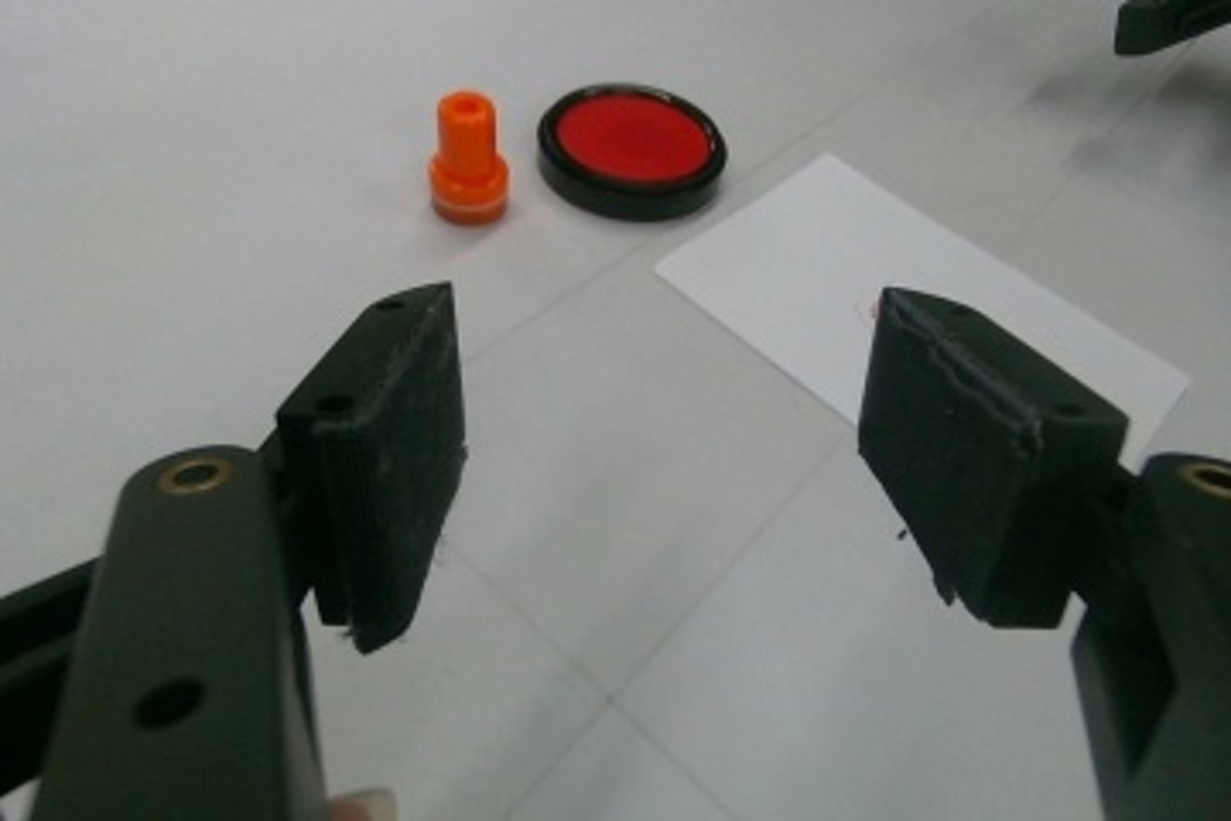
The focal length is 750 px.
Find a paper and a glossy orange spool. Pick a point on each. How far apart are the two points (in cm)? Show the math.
Paper: at (788, 268), depth ≈ 25.0 cm
Glossy orange spool: at (466, 162), depth ≈ 23.1 cm
Difference in the image plane ≈ 10.9 cm
Depth difference = 25.0 − 23.1 = 1.9 cm
Straight-line distance = √(difference in the image plane² + depth difference²) = √(10.9² + 1.9²) = 11.1 cm
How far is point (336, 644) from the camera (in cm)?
15.9
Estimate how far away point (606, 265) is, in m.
0.241
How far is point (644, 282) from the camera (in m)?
0.238
